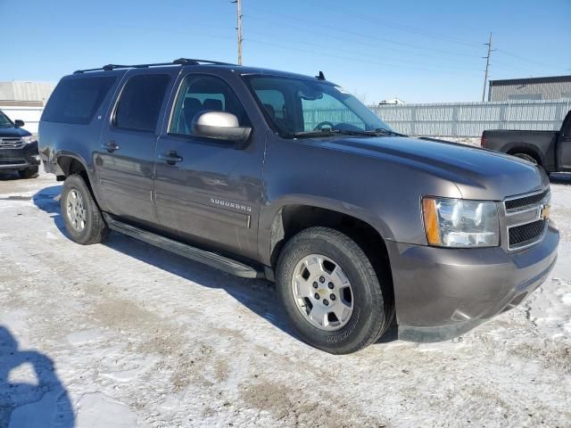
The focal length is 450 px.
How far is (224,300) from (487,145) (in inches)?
357

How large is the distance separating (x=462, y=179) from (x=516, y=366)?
1.31 meters

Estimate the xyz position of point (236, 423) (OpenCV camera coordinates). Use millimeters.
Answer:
(-254, 1091, 2322)

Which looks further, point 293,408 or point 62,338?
point 62,338

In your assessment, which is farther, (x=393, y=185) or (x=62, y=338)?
(x=62, y=338)

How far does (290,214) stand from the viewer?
3.18m

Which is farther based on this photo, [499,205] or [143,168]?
[143,168]

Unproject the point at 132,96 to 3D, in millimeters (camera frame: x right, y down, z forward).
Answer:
(-1540, -1181, 4480)

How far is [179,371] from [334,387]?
96 centimetres

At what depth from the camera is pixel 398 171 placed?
102 inches

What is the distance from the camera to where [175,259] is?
4.93 m

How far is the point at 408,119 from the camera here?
88.4 feet

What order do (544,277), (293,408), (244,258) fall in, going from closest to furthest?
(293,408) → (544,277) → (244,258)

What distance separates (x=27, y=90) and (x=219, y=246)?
62.2 m

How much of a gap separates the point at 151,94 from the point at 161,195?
104cm

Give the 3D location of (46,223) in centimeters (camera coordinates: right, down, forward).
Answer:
(-350, 14, 653)

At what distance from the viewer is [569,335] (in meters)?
3.19

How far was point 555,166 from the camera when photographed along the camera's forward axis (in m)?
10.1

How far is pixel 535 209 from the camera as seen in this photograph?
2.86 meters

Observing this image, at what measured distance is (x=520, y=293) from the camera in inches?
105

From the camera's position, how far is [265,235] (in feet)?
10.6

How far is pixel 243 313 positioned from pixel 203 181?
3.64 ft

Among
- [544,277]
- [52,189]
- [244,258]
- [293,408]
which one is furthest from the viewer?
[52,189]
